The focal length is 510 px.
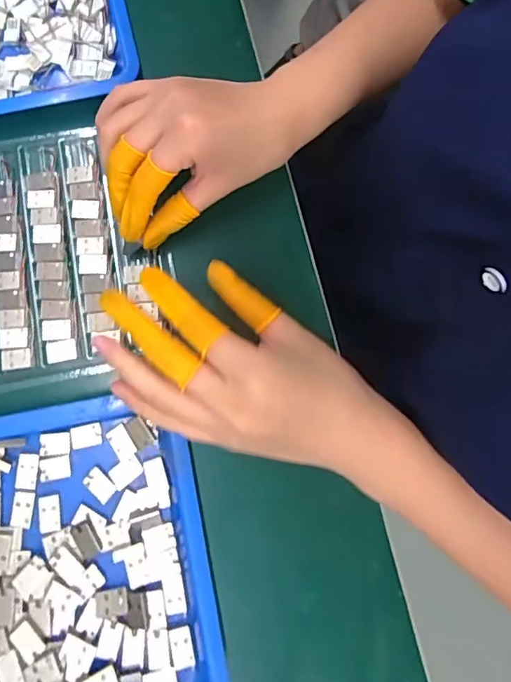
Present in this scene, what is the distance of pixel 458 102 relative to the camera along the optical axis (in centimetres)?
21.9

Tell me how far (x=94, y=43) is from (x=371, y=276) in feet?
0.81

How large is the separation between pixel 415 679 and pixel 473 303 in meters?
0.24

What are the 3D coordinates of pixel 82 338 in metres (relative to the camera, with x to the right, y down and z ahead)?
(-0.113, -0.007, 0.325)

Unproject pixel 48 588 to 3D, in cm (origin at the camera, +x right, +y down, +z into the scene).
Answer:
(-12.0, 12.7, 32.2)

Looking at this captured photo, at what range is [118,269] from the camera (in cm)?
32.4

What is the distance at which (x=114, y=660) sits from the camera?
333 mm

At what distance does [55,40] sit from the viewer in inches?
11.94

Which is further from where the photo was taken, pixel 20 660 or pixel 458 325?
pixel 20 660

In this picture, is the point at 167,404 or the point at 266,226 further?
the point at 266,226

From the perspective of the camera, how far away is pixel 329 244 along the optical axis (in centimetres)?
34.5

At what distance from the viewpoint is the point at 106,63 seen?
0.31 meters

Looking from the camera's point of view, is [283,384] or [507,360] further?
[283,384]

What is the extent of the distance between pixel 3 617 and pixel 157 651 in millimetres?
87

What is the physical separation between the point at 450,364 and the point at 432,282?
0.04m

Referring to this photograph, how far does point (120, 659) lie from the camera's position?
33.4 cm

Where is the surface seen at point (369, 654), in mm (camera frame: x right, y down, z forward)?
(56, 160, 368)

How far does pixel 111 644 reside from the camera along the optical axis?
33.3 centimetres

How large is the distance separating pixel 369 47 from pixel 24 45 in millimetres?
241

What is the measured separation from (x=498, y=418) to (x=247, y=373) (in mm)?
109

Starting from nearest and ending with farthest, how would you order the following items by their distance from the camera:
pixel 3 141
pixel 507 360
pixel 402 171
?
pixel 507 360
pixel 402 171
pixel 3 141

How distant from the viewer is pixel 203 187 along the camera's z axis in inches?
11.04

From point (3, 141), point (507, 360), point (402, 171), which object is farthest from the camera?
point (3, 141)
